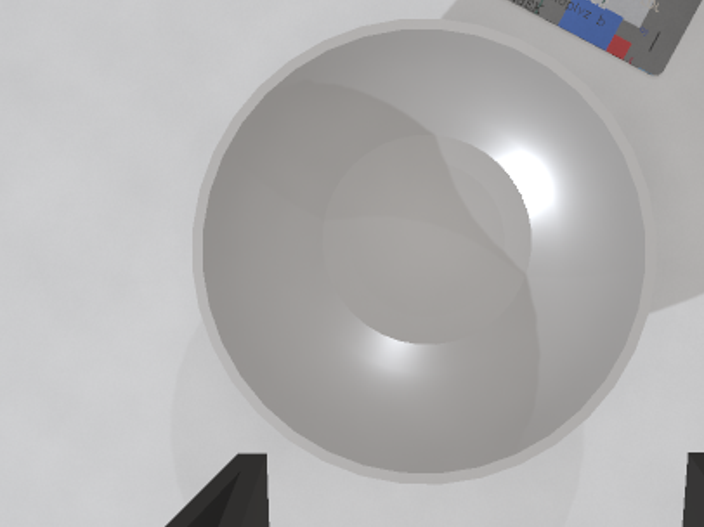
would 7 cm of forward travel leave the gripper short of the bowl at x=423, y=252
Yes.

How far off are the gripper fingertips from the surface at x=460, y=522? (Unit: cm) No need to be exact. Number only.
16

